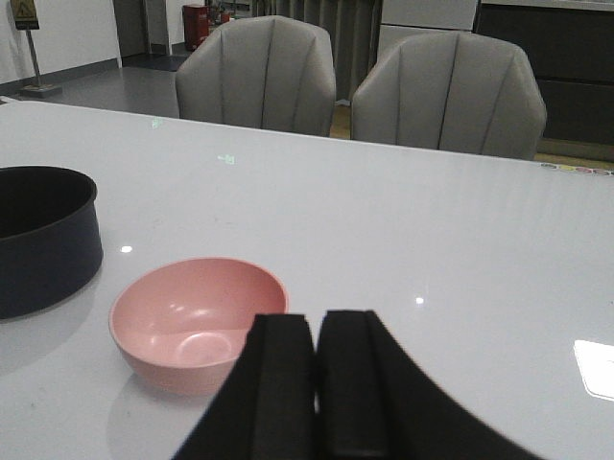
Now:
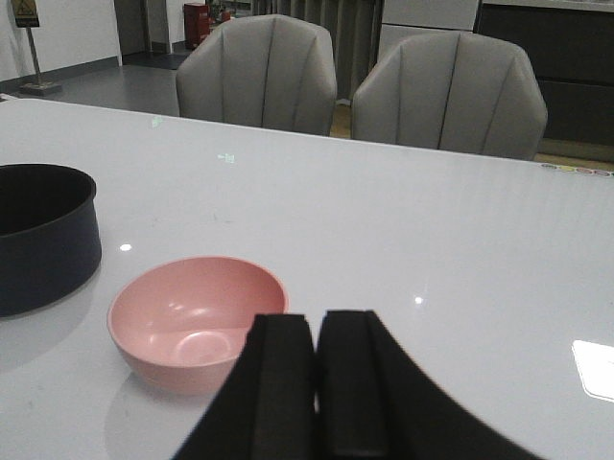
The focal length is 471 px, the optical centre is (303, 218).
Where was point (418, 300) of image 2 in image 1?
[419, 300]
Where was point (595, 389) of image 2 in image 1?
[596, 388]
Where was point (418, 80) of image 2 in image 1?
[418, 80]
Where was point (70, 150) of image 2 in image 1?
[70, 153]
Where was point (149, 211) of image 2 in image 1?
[149, 212]
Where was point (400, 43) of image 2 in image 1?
[399, 43]
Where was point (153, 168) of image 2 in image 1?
[153, 169]
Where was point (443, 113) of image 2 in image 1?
[443, 113]
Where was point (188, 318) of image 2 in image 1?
[189, 319]
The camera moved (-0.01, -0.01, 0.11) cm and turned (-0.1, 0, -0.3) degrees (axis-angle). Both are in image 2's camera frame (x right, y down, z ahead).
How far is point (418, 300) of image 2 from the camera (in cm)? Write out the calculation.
In image 1: (419, 300)
Lens distortion: small
Without the rotation = (419, 300) rotated by (0.1, 0, 0.3) degrees = (419, 300)
Shift in x = 419 - 418 = 1 px, too small to triangulate
Depth by eye ≈ 48.3 cm
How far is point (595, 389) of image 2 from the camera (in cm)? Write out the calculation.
In image 1: (596, 388)
Lens distortion: small
Without the rotation = (596, 388) rotated by (0.1, 0, 0.3) degrees = (595, 389)
Shift in x = 595 - 595 = 0 px, too small to triangulate
Depth by eye ≈ 39.0 cm
